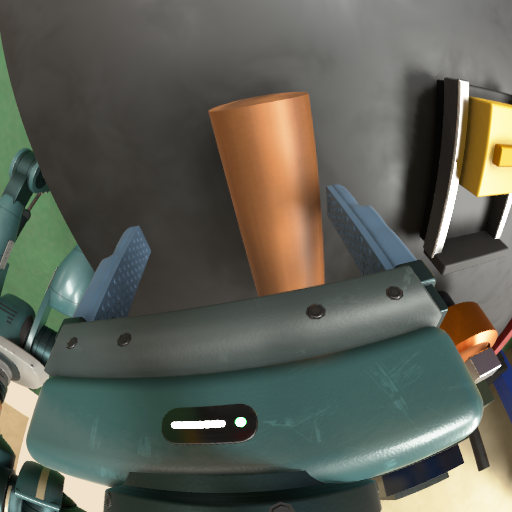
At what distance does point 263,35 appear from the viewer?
0.125 metres

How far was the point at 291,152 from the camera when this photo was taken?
4.86 inches

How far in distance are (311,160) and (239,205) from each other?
0.158 ft

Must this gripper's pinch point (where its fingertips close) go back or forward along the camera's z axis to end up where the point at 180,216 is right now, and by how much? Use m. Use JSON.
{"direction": "forward", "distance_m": 0.049}

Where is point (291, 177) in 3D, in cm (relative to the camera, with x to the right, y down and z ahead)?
(1.8, -4.0, 13.1)

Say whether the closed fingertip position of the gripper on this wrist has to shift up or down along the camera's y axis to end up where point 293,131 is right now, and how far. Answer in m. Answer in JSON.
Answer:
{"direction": "up", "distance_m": 0.039}

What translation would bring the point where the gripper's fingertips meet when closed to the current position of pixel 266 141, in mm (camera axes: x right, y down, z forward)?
(19, -33, -33)

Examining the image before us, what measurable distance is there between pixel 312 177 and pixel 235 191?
0.044 meters

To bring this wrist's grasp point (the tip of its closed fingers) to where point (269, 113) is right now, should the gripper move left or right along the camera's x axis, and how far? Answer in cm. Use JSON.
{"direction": "right", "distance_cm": 2.0}

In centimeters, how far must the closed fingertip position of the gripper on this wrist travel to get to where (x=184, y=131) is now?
7.2

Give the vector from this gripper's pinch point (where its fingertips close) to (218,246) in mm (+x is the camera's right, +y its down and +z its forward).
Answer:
(-18, 13, 70)

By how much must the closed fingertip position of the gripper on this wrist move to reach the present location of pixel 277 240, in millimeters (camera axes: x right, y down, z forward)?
(26, 12, 3)

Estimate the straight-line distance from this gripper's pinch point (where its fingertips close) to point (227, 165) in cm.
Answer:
3.1

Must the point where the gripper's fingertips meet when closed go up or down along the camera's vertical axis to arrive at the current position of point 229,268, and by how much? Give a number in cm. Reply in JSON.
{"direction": "down", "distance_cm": 3.3}

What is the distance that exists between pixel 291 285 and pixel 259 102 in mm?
115

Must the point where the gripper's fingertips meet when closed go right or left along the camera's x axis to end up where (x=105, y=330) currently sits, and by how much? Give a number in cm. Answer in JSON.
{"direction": "left", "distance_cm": 3.0}

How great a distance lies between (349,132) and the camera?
0.167 metres

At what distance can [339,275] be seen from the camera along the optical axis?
0.825 feet

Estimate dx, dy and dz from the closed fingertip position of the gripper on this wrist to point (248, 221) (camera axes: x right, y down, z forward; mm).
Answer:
(9, 1, 3)

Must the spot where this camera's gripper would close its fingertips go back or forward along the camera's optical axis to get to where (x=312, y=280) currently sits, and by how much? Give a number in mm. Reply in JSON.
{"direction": "forward", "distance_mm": 29}
